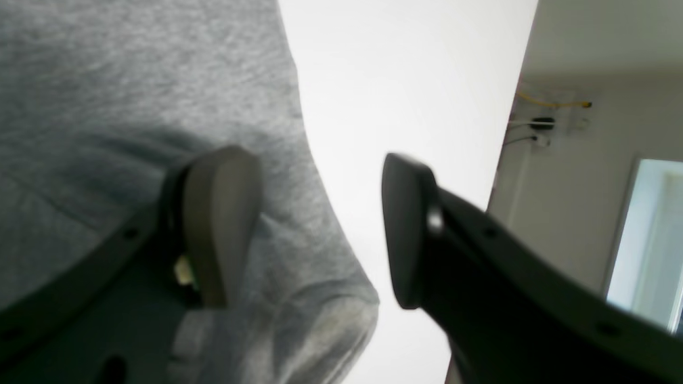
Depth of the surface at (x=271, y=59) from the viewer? 0.156 metres
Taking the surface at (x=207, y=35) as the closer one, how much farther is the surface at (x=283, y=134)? 0.023 metres
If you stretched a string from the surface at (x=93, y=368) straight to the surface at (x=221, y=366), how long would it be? 0.072 metres
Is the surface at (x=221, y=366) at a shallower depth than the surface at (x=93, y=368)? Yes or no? no
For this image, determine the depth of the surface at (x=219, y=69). 0.144 metres
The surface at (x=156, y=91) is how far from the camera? 0.131 metres
